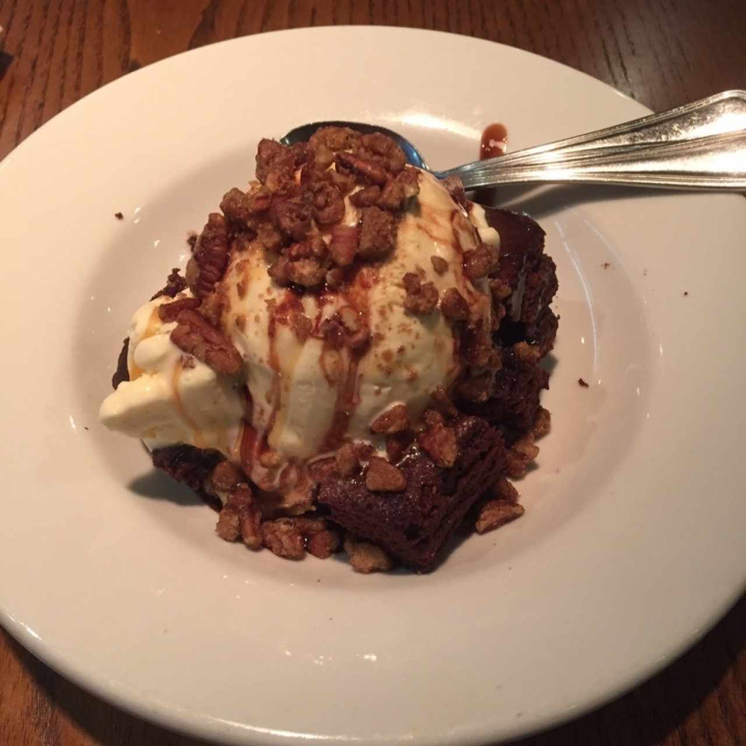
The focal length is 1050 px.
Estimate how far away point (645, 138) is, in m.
0.377
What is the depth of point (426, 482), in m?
0.310
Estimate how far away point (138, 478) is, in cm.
33.2
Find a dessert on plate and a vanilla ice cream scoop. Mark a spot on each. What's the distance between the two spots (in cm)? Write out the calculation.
Dessert on plate: at (346, 359), depth ≈ 30.4 cm
Vanilla ice cream scoop: at (300, 354), depth ≈ 30.3 cm
Offset in the image plane ≈ 1.3 cm
Depth offset = 30.4 - 30.3 = 0.1 cm
Total distance = sqrt(offset in the image plane^2 + depth offset^2) = sqrt(1.3^2 + 0.1^2) = 1.3 cm
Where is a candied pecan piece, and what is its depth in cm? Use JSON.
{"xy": [210, 254], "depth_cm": 32.1}
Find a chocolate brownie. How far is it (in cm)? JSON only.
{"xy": [421, 498], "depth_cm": 30.8}
